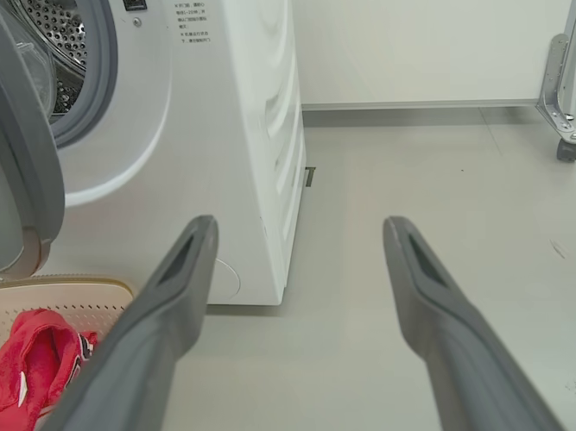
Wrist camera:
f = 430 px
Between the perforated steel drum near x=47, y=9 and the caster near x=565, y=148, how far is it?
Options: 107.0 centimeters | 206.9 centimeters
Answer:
107.0 centimeters
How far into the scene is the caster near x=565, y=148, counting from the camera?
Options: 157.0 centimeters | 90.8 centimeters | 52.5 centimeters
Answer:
90.8 centimeters
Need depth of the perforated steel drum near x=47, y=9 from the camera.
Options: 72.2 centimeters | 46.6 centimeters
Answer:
72.2 centimeters
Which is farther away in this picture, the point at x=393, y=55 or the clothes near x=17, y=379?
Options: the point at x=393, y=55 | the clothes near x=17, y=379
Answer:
the point at x=393, y=55
